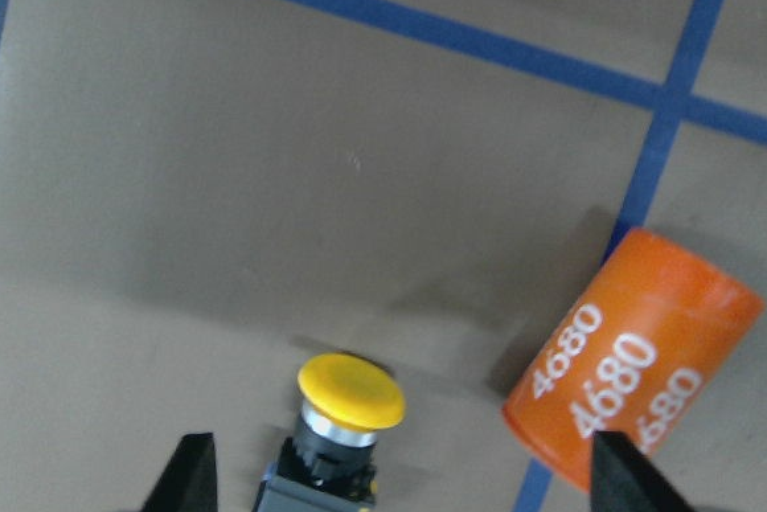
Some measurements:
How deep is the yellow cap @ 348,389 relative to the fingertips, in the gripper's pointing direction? Around 44 mm to go.
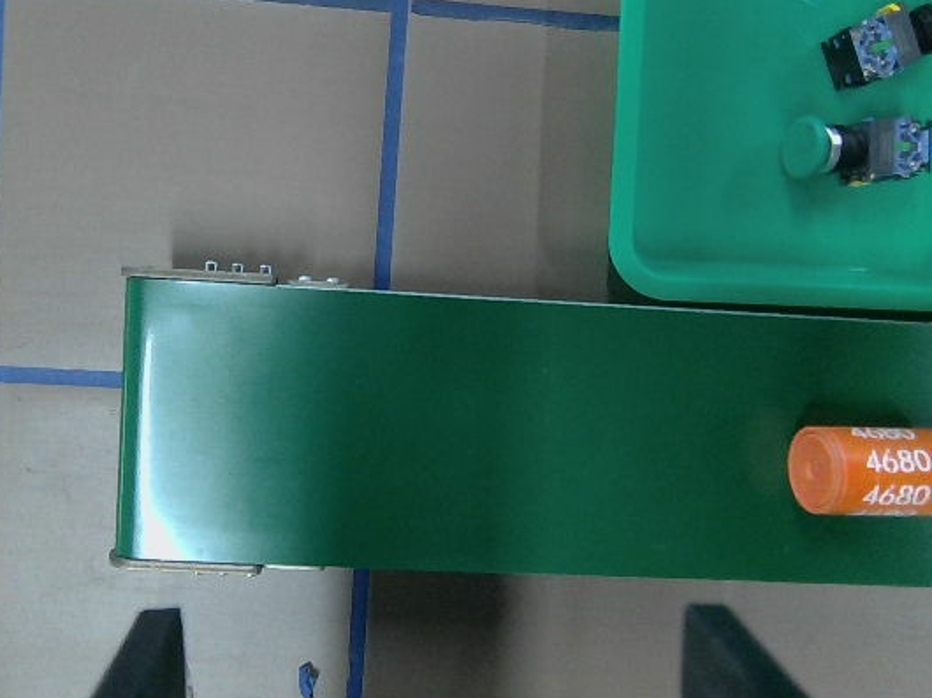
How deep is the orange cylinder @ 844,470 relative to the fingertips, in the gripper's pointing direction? Around 254 mm to go.
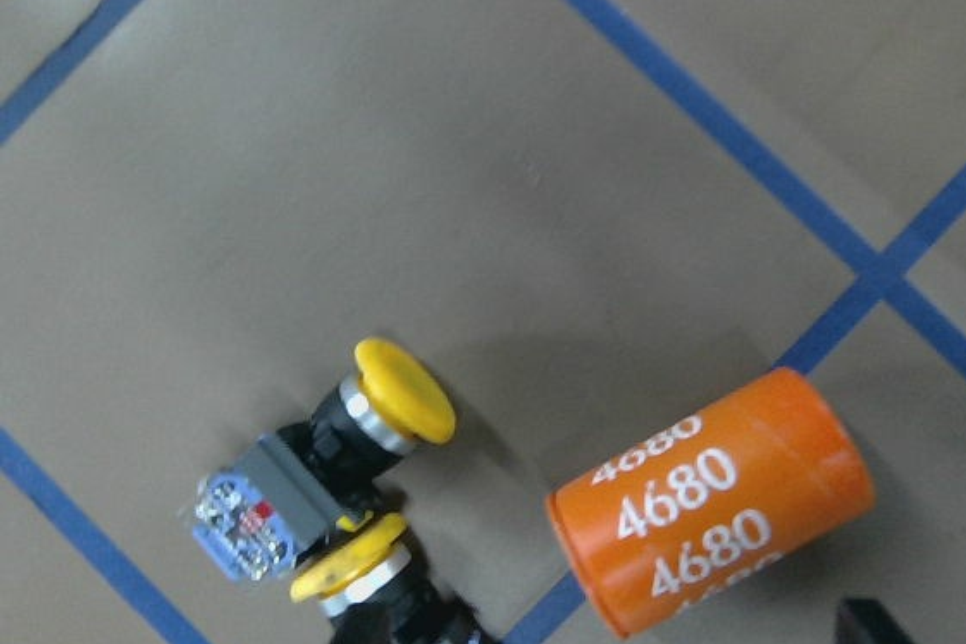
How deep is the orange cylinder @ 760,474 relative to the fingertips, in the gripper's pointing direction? Around 48 mm to go.
